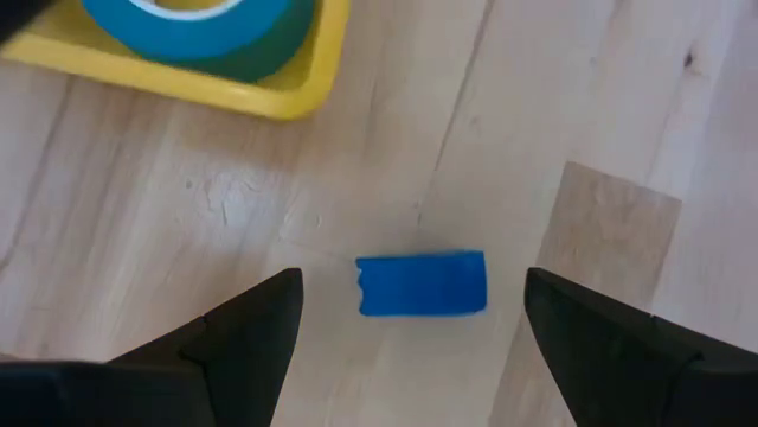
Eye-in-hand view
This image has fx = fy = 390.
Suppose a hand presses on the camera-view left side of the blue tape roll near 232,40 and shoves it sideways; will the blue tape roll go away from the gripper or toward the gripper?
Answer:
toward the gripper
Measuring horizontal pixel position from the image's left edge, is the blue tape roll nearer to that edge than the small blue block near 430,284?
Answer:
yes
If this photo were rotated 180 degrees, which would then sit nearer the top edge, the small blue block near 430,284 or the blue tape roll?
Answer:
the small blue block
